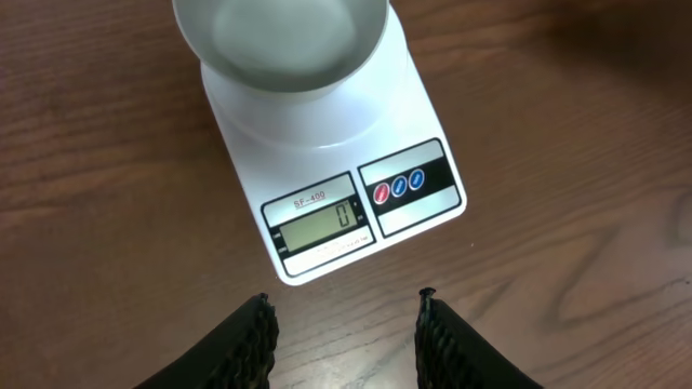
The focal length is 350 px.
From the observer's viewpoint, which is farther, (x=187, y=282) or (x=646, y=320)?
(x=646, y=320)

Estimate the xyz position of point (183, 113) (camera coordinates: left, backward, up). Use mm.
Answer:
(124, -261, 61)

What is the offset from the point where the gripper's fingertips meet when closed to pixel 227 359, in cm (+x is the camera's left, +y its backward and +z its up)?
(2.2, 3.0, 0.3)

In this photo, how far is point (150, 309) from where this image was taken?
241 mm

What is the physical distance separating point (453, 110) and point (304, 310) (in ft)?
0.653

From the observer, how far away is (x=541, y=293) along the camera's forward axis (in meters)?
0.284

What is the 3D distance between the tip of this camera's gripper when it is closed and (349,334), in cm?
17.8

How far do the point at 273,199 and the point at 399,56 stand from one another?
13.6 centimetres

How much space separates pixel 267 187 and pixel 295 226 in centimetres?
3.3

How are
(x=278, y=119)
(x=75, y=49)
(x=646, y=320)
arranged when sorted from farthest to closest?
(x=646, y=320) → (x=75, y=49) → (x=278, y=119)

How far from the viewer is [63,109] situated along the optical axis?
249 mm

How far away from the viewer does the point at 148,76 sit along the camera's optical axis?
0.856 feet

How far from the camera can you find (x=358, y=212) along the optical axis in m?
0.253

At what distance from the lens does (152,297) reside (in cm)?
24.3

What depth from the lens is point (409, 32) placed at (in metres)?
0.296

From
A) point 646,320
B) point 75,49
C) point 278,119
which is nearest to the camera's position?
point 278,119

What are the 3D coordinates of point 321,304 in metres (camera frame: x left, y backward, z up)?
(0.021, -0.258, -0.080)

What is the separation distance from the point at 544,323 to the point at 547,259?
0.168 feet

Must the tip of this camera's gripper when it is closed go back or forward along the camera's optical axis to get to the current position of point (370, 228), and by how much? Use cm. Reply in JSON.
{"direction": "forward", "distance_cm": 16.0}

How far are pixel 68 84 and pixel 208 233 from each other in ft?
0.487

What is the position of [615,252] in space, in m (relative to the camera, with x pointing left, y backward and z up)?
(-0.228, -0.298, -0.049)

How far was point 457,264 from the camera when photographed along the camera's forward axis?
0.909ft

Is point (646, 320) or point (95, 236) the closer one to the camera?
point (95, 236)

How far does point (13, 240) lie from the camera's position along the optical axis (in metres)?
0.234

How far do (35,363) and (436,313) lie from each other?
0.918 ft

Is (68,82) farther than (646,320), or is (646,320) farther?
(646,320)

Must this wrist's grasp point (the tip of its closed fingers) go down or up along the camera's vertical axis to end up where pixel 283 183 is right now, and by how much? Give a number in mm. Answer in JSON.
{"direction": "up", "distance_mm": 42}
